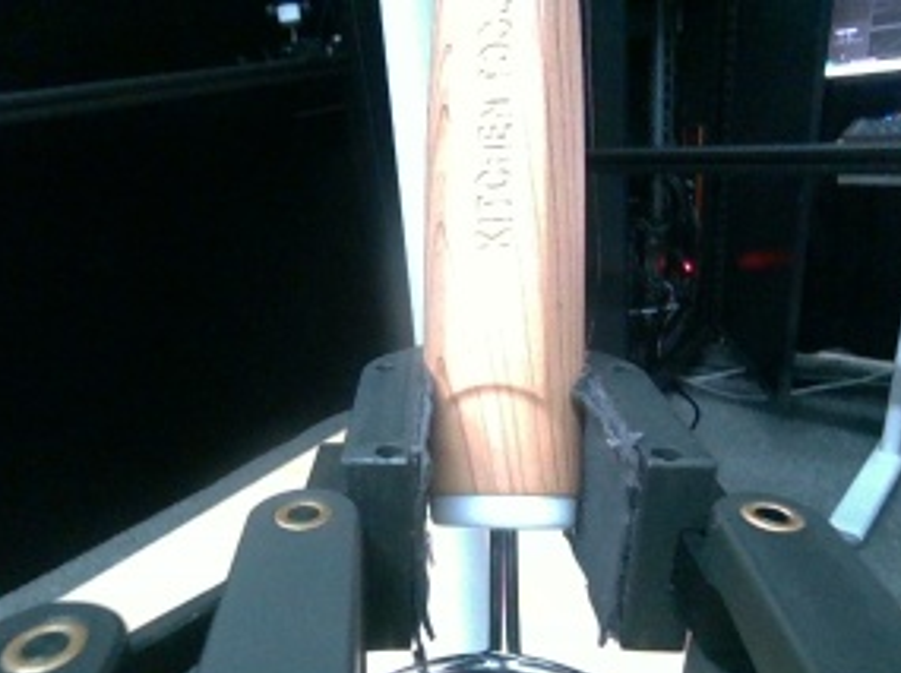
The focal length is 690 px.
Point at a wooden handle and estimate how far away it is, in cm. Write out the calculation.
Location: (507, 77)
Edges: (428, 248), (583, 248)
Size in the image = 583 - 428 = 155 px
Real size ~ 2.3 cm
Distance = focal length * real size / size in the image = 690 * 2.3 / 155 = 10.2 cm
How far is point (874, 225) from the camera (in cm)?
175.1
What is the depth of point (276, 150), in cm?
122.5
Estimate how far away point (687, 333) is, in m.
1.970
